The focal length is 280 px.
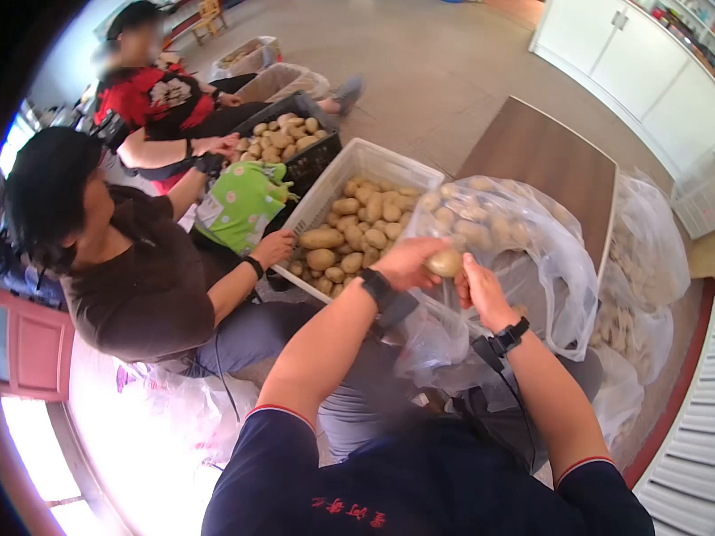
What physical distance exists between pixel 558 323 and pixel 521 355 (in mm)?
303

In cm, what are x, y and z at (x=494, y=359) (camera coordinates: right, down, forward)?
(22.8, 15.5, 40.4)

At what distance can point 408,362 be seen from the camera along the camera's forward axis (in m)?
0.52

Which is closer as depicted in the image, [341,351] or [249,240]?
[341,351]

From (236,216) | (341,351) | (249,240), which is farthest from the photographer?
(249,240)

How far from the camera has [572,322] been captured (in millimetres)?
503

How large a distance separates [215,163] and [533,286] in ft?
2.99

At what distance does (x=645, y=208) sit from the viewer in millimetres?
683

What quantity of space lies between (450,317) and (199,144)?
92.5cm

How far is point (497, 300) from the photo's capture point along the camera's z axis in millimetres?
399

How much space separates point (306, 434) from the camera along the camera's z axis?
0.28 metres

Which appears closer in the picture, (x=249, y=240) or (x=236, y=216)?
(x=236, y=216)

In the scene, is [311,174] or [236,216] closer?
[236,216]

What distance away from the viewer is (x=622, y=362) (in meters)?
0.57

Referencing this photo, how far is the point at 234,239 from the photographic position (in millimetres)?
696

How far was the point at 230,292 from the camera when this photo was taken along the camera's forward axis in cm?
55.3

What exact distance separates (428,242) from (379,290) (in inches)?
4.51

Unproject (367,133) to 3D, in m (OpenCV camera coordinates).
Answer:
(0.029, -0.641, 1.201)

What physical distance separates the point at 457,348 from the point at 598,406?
596 millimetres

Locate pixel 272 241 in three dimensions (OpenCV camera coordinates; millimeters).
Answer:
(-223, -70, 690)

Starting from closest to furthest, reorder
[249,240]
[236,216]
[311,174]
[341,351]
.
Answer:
[341,351] < [236,216] < [249,240] < [311,174]

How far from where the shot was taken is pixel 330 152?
885 mm

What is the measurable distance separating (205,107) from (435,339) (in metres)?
1.13
